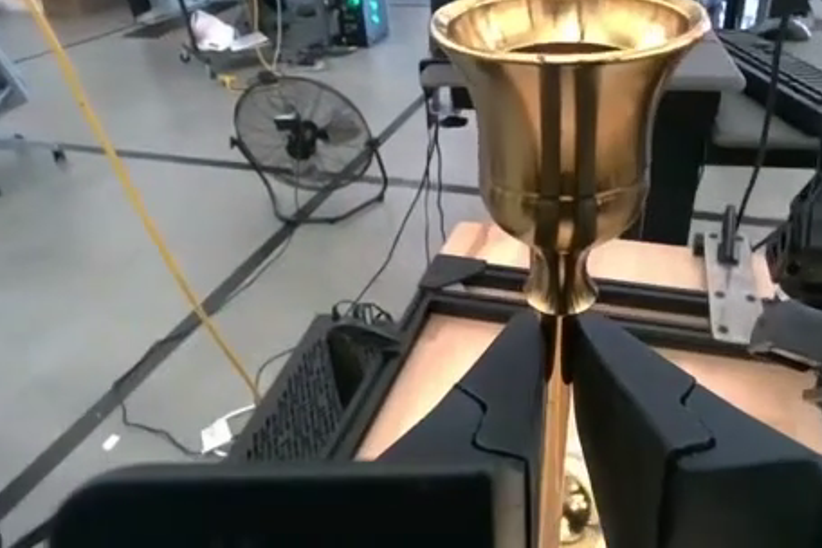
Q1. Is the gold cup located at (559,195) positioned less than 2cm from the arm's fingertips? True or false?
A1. False

